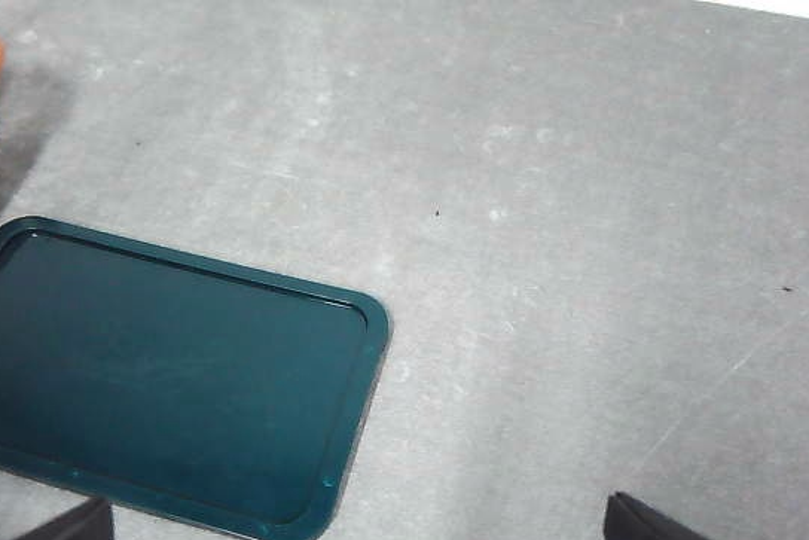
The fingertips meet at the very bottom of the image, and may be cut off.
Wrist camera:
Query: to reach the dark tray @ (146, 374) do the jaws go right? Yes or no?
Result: No
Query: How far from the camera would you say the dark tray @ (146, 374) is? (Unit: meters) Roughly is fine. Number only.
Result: 0.40
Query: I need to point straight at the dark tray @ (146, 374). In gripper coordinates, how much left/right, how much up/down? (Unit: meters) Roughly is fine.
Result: left: 0.13 / down: 0.08
